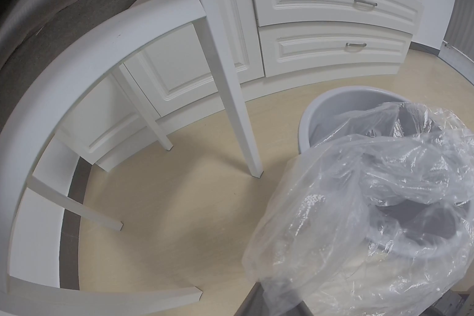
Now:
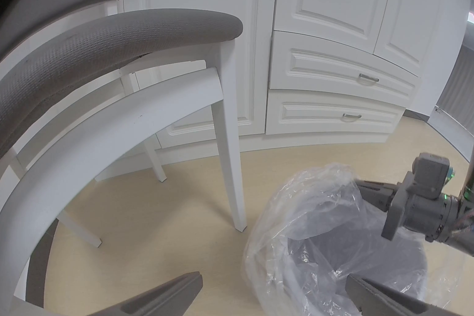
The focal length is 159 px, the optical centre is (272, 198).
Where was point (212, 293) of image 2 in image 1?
[238, 245]
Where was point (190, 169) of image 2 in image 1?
[195, 130]
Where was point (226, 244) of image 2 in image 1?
[245, 192]
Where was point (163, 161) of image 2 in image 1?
[167, 130]
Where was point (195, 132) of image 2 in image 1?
[191, 91]
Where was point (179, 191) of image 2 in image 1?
[188, 154]
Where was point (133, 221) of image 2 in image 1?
[149, 195]
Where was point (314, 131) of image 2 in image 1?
[318, 66]
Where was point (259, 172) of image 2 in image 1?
[267, 116]
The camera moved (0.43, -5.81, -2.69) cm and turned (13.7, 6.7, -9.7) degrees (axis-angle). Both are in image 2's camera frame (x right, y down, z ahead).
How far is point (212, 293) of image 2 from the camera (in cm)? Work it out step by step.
Match in image 1: (238, 245)
Lens distortion: too large to triangulate
Depth by eye ≈ 33.0 cm
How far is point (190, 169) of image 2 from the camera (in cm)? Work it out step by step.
Match in image 1: (195, 130)
Lens distortion: too large to triangulate
Depth by eye ≈ 57.4 cm
